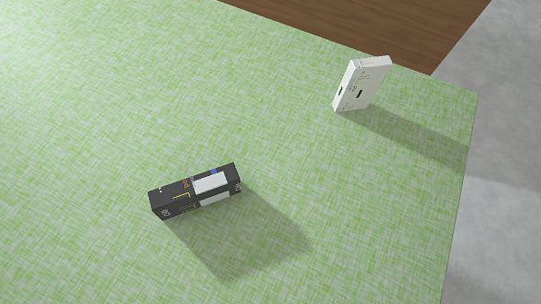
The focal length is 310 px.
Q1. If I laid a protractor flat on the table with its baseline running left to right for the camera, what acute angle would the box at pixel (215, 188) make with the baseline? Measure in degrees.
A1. approximately 23°

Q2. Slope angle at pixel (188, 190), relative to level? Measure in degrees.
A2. approximately 0°

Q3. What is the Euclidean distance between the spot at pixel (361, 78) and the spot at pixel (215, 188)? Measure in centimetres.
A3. approximately 18.1 cm

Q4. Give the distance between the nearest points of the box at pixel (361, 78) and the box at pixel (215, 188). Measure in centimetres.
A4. approximately 14.1 cm

